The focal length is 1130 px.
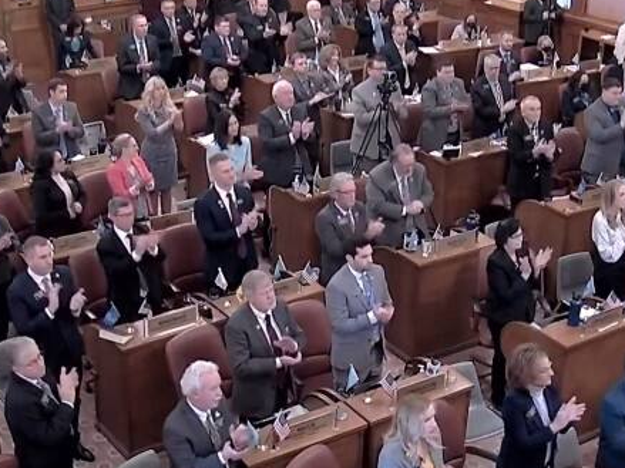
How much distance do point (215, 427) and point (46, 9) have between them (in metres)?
11.8

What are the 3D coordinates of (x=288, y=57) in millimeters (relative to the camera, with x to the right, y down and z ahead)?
(-327, -2362, 15190)

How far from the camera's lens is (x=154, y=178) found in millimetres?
10641

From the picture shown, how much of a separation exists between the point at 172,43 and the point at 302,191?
5569 millimetres

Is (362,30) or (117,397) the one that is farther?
(362,30)

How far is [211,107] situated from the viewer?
11.6m

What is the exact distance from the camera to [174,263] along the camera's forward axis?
8.87 meters

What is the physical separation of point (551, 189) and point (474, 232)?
2.05 meters

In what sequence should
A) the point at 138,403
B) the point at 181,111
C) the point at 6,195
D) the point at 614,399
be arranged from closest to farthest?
1. the point at 614,399
2. the point at 138,403
3. the point at 6,195
4. the point at 181,111

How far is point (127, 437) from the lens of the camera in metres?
7.80

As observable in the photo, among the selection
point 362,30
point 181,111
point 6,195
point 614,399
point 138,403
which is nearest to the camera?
point 614,399

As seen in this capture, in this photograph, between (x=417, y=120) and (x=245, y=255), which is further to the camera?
(x=417, y=120)

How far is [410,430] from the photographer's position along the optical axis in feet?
19.0

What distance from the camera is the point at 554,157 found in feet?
35.3

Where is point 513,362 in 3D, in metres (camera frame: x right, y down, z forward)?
(1.11, 0.71, 6.27)

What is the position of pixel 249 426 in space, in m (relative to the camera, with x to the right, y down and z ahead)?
(-0.35, 1.08, 6.32)

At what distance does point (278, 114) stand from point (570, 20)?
306 inches

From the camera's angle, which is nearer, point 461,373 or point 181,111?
point 461,373

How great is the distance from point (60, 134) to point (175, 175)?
1173 mm

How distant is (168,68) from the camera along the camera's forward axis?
14.9m

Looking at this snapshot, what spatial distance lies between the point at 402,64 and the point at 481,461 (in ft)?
23.0

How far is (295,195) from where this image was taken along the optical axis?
32.5 ft

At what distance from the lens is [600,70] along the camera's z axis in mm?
14319
